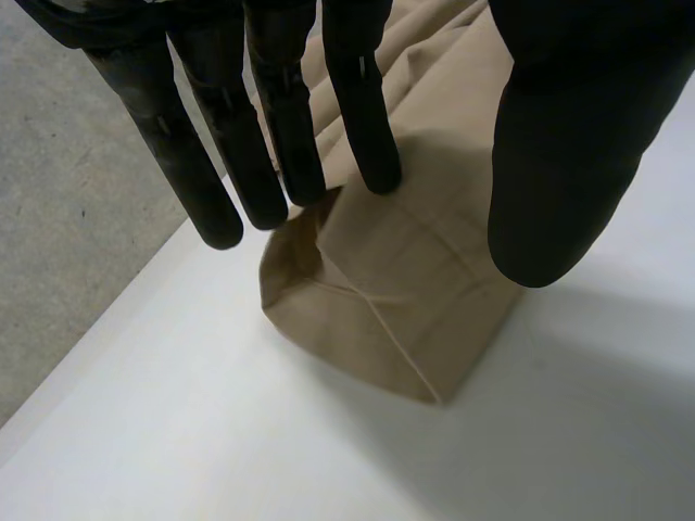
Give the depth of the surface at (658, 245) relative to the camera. 0.167 m
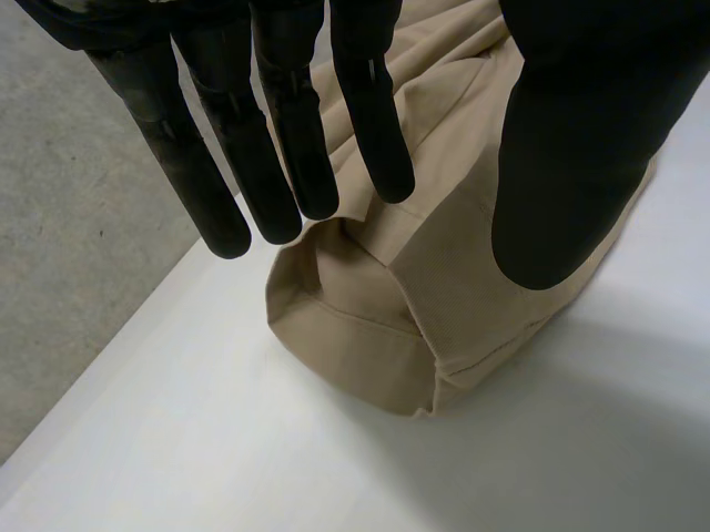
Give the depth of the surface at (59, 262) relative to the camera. 0.550 m
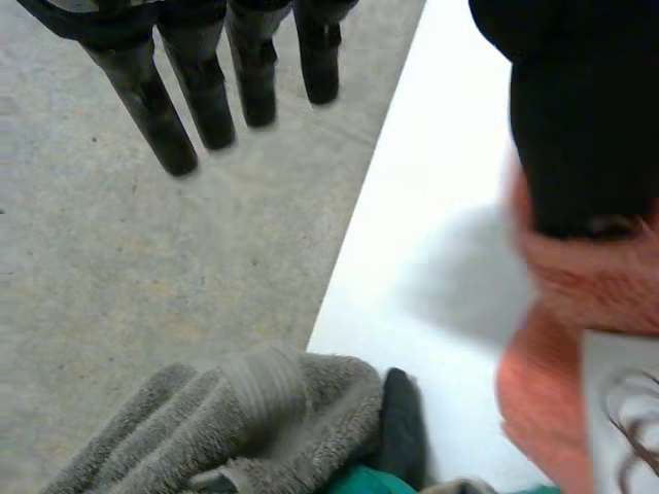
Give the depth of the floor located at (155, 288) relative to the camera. 0.477 m
